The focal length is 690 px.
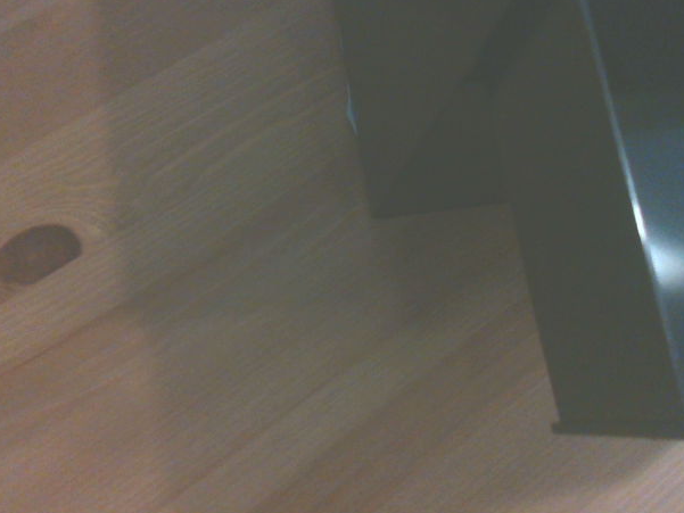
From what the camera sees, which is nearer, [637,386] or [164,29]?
[637,386]

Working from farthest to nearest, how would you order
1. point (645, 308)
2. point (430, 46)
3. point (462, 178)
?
point (462, 178)
point (430, 46)
point (645, 308)

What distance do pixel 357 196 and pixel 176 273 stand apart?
0.076 meters

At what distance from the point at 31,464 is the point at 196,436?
0.055 metres

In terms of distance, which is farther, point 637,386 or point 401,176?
point 401,176

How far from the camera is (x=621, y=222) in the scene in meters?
0.121

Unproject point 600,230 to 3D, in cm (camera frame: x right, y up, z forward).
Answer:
(4.7, 0.5, 12.8)

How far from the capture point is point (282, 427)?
0.249 meters

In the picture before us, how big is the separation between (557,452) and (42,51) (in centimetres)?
24.9

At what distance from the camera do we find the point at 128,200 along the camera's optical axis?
10.22 inches

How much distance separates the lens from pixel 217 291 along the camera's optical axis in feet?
0.842

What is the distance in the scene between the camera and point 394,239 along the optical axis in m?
0.271

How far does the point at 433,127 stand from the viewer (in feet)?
0.625

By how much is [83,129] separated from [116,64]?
0.030 metres

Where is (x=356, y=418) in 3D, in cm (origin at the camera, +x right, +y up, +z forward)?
(0.5, -6.0, 25.3)

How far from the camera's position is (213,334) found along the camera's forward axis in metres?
0.253

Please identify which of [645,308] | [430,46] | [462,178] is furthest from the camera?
[462,178]

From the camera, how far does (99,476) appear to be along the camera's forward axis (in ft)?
0.776

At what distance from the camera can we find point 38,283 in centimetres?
24.8

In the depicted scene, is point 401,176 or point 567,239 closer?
point 567,239

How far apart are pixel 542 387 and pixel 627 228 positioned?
0.159 m

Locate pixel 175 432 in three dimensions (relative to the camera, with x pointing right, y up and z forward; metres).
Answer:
(-0.059, -0.063, 0.243)

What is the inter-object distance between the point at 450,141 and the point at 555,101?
6.4cm
